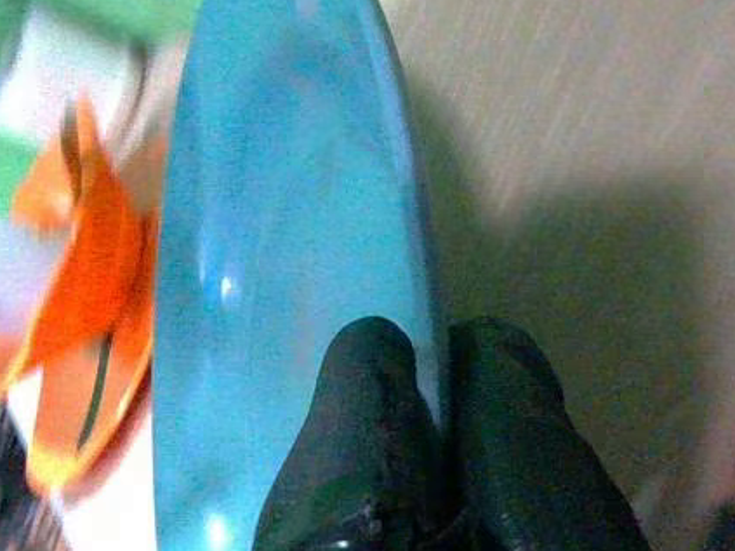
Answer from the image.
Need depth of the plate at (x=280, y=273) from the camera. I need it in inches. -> About 8.2 inches.
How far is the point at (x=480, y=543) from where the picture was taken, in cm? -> About 6.3 centimeters.
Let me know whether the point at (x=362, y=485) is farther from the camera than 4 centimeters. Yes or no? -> Yes.
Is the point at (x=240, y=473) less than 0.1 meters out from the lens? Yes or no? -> No.
